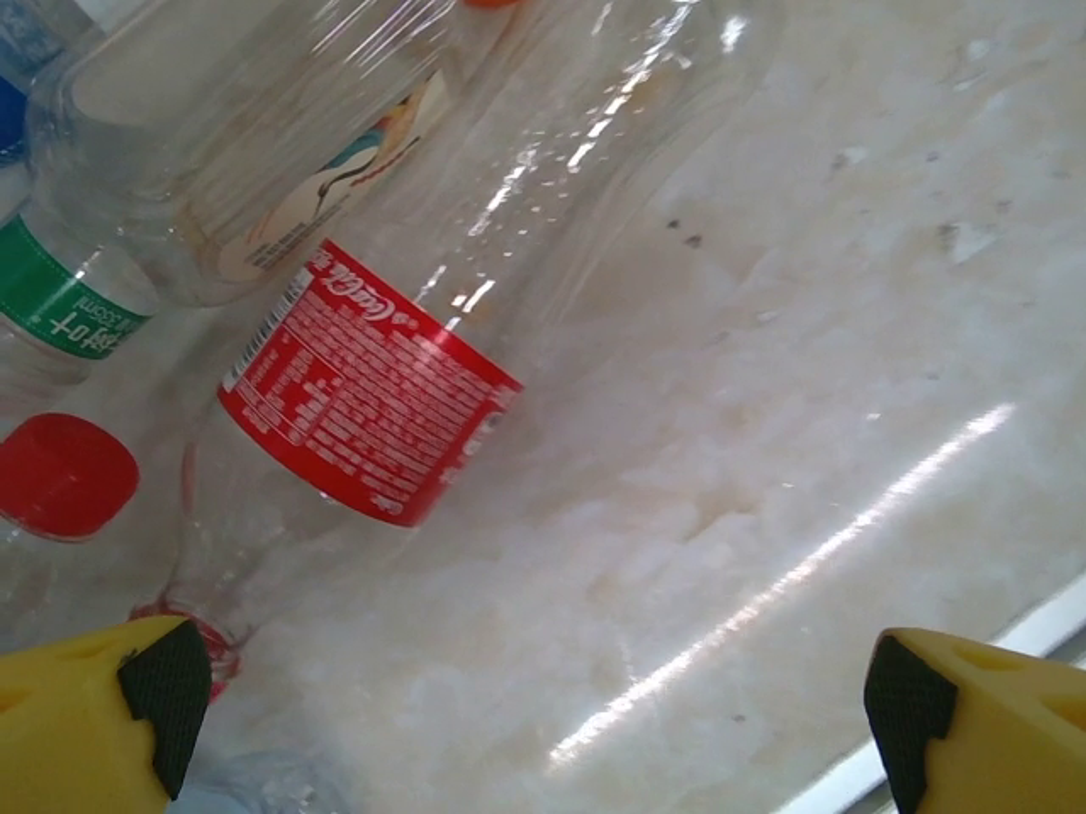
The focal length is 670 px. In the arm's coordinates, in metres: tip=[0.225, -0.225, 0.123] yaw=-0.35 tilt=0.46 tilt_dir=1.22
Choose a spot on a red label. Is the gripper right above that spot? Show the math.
Red label: pixel (365, 380)
Going straight down, the gripper lands at: (536, 527)
Offset right in the picture ≈ -0.038 m
Offset up in the picture ≈ 0.042 m
Picture right, in the arm's axes = (cos(yaw), sin(yaw)) = (cos(-0.35), sin(-0.35)) = (0.939, -0.343)
Picture up, in the arm's axes = (-sin(yaw), cos(yaw)) = (0.343, 0.939)
Move = offset right × picture right + offset up × picture up = -0.038 × (0.939, -0.343) + 0.042 × (0.343, 0.939) = (-0.021, 0.052) m
Target = tip + move = (0.225, -0.225) + (-0.021, 0.052) = (0.204, -0.173) m
Length of the move = √((-0.021)² + 0.052²) = 0.056 m
Lined up (within 0.02 m)? 0.056 ≥ 0.02, so no
